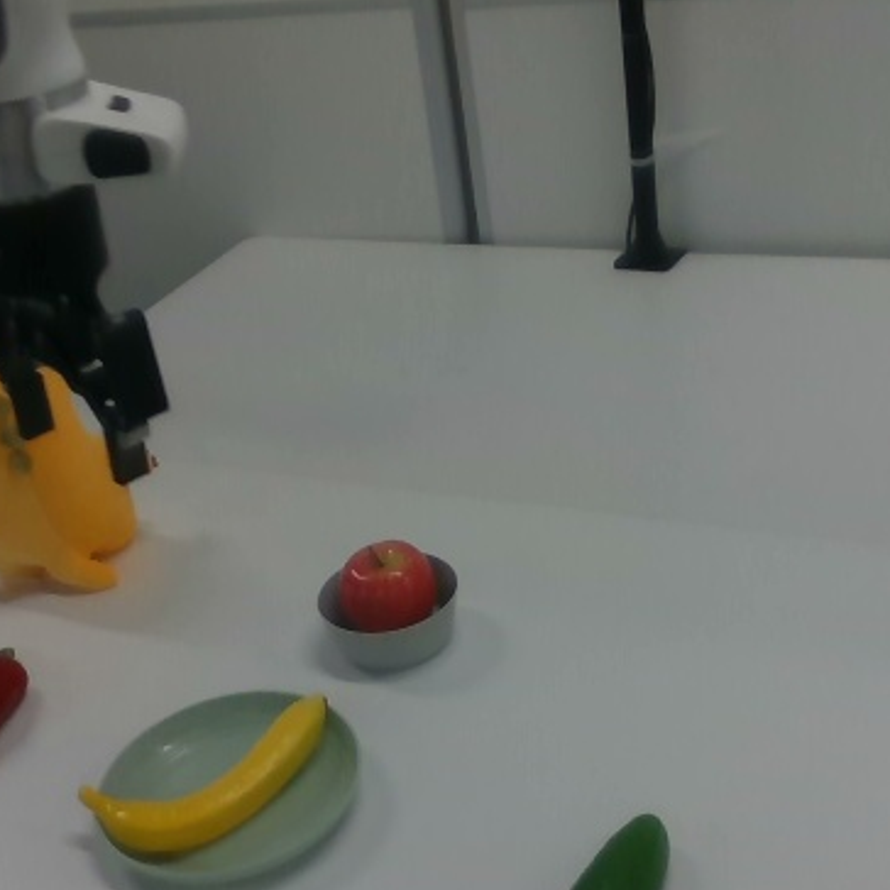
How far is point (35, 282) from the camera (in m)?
0.770
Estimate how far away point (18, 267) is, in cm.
76.5
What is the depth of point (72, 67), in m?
0.738
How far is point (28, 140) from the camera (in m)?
0.727
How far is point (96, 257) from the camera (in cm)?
78.8
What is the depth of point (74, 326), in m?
0.788
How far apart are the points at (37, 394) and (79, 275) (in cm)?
12.5
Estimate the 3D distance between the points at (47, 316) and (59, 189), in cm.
7.2
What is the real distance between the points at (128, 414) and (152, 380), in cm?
2.3
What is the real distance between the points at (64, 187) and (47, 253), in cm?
3.5
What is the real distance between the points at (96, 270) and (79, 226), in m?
0.026
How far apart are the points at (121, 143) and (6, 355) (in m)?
0.165
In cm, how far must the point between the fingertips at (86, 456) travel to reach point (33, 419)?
4.6
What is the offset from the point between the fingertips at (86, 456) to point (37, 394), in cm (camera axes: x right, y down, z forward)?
-3.2, -3.7, 1.3
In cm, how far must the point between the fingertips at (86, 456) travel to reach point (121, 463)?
5.2
